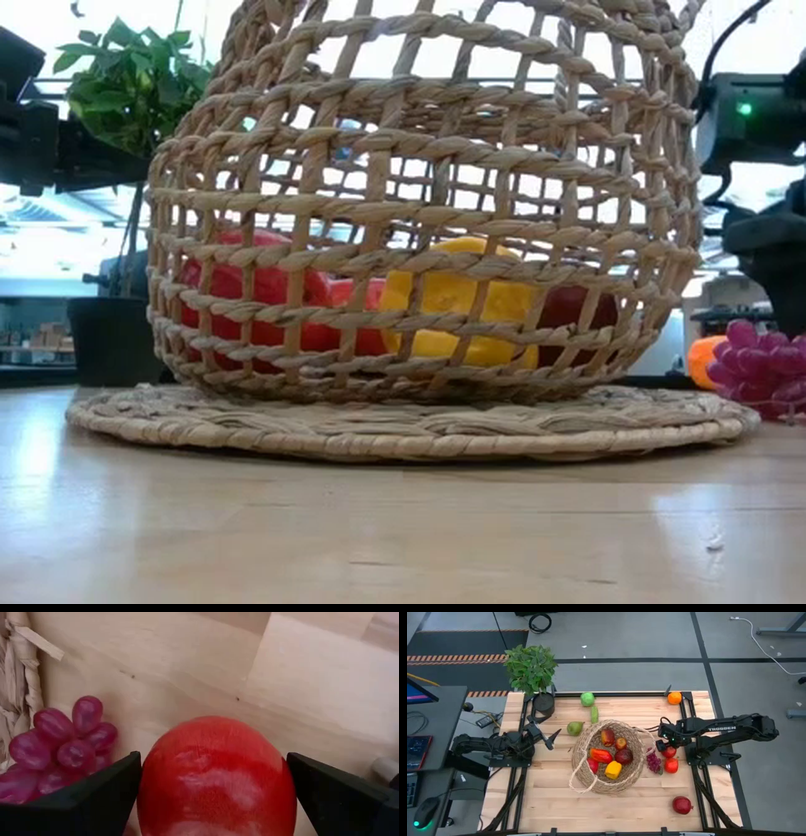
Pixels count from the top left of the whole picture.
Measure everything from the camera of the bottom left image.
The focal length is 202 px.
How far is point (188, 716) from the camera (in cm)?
13.2
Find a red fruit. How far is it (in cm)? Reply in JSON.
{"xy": [214, 777], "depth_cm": 7.6}
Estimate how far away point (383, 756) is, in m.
0.125
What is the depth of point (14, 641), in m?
0.119
